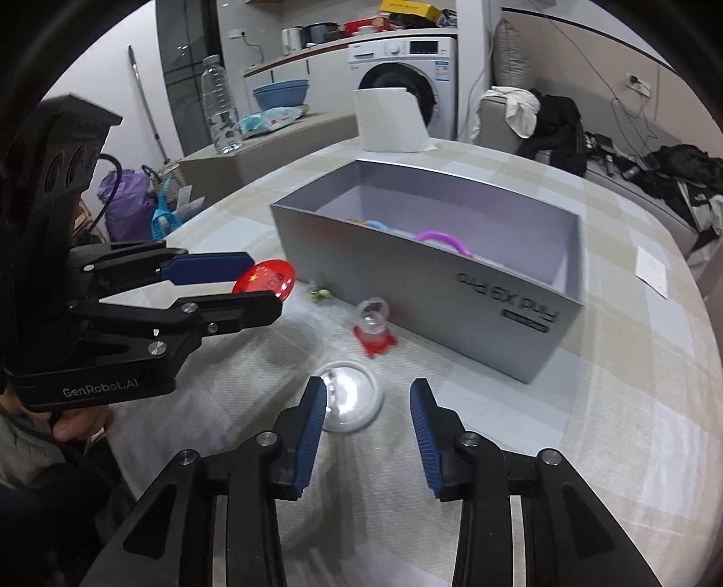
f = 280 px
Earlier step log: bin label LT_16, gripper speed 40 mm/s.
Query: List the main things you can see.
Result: Grippers, grey box, red badge, clear round lid, small trinkets, bottle, washing machine, table
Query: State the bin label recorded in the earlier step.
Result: The bin label was LT_16.
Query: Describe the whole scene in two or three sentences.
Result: A table with a pale checked cloth holds an open grey box with a few colourful items inside and some small objects in front of it. One black gripper on the left holds a red badge, while another gripper's jaws reach in from the bottom edge. Behind the table are a washing machine, a counter with household items, and a sofa with clothes on it.
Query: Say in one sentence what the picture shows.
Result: Two black grippers are working around small objects and an open grey box on a cloth-covered table in a home.
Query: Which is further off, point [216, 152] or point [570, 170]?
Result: point [570, 170]
